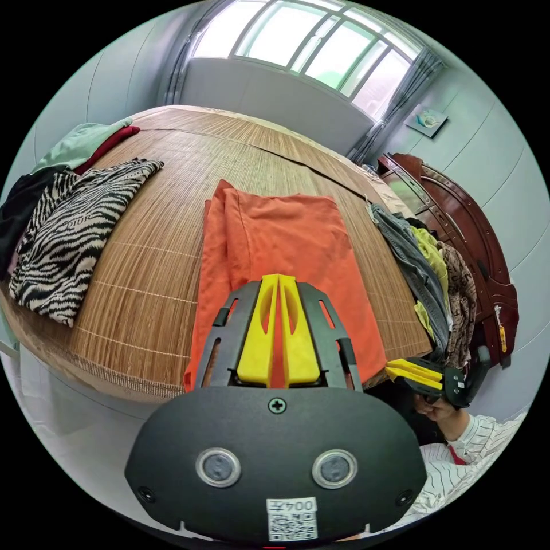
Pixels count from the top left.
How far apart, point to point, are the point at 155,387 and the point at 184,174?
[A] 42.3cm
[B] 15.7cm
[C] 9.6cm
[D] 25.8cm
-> A
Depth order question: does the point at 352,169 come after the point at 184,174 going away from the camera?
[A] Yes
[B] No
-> A
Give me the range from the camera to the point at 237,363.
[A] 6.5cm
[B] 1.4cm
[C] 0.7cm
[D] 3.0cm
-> A
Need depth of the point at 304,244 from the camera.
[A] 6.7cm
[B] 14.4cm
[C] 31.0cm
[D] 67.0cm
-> C
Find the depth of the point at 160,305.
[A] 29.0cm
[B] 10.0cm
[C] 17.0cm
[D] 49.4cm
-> C
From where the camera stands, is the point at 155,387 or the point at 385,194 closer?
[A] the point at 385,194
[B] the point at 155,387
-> B
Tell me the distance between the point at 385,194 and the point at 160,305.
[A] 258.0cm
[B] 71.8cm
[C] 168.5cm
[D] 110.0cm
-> C
